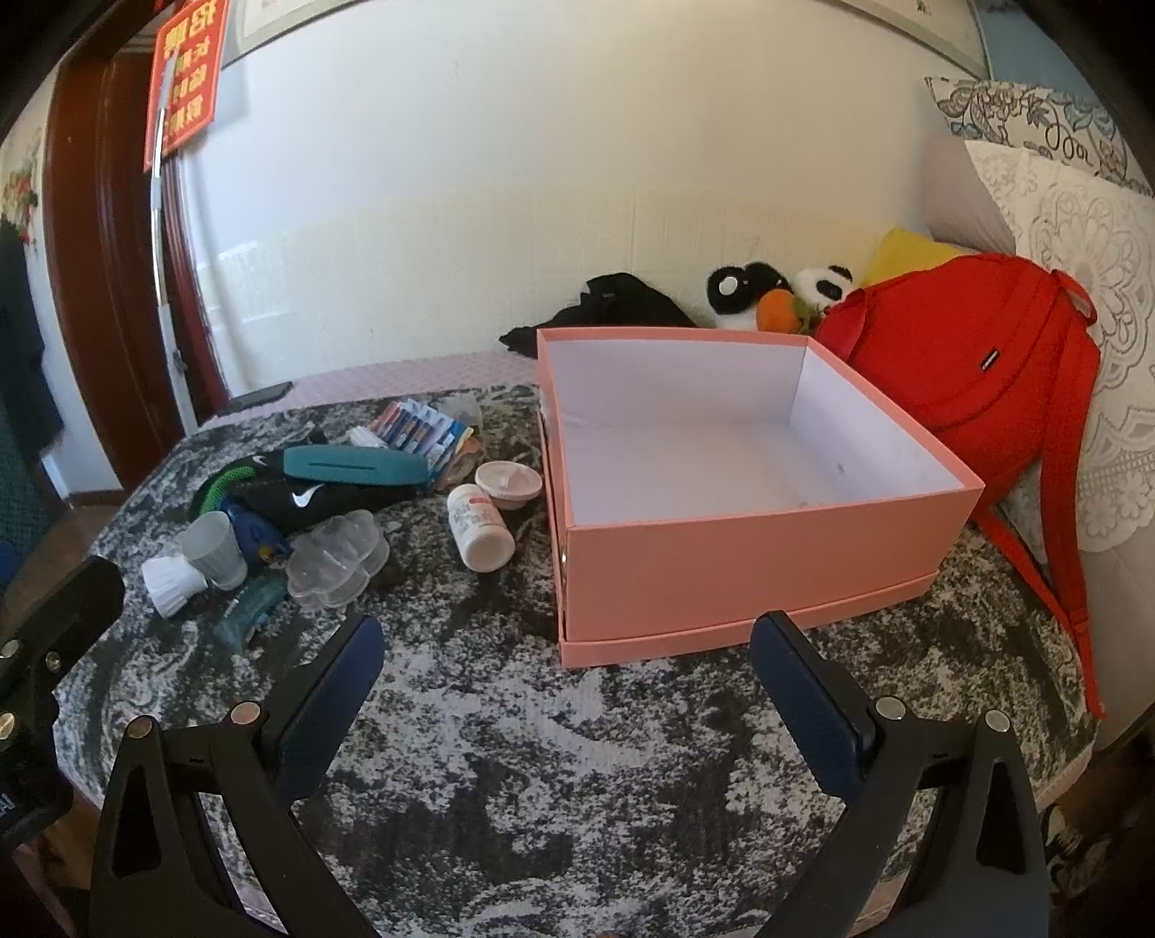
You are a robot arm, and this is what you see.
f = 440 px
Planning a pinch grasp: is the white bottle narrower than the 3.1 inches finger gap?
yes
Which has the lower depth value, the pink cardboard box or the white bottle?
white bottle
